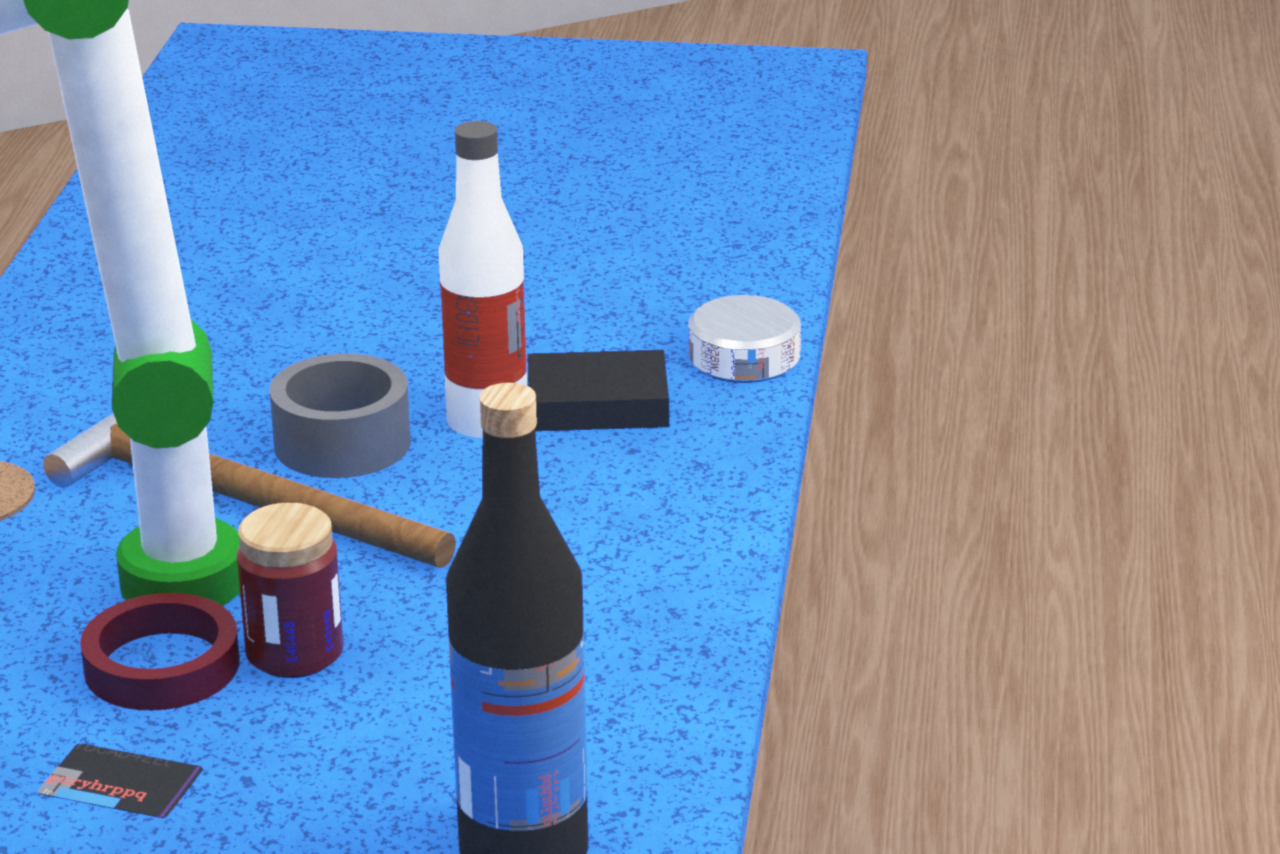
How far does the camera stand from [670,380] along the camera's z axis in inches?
87.91

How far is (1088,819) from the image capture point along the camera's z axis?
116.68 inches

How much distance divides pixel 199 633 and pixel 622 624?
0.905 ft

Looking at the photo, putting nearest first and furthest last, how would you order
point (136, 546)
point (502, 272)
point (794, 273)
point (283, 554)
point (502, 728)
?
point (502, 728) → point (283, 554) → point (136, 546) → point (502, 272) → point (794, 273)

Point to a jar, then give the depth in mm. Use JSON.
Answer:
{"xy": [289, 590], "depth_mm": 1853}

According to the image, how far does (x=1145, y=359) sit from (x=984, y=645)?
711 millimetres

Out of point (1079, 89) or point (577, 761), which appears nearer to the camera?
point (577, 761)

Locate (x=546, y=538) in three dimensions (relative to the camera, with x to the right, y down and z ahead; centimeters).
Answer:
(-5.1, 6.1, 161.8)

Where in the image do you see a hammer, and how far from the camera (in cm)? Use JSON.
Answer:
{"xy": [263, 493], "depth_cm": 205.7}

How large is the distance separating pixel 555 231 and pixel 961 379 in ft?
4.58

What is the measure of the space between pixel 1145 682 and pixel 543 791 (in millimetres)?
1613

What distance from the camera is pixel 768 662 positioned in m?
1.91

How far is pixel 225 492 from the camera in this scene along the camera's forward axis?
2.08 meters

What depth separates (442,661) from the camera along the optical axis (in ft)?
6.26

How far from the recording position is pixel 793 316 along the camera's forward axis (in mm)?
2246

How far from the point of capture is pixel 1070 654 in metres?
3.22

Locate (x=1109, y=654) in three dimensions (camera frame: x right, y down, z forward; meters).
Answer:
(0.510, 0.247, 3.220)

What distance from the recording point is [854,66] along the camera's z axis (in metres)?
2.76

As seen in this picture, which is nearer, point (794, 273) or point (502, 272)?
point (502, 272)
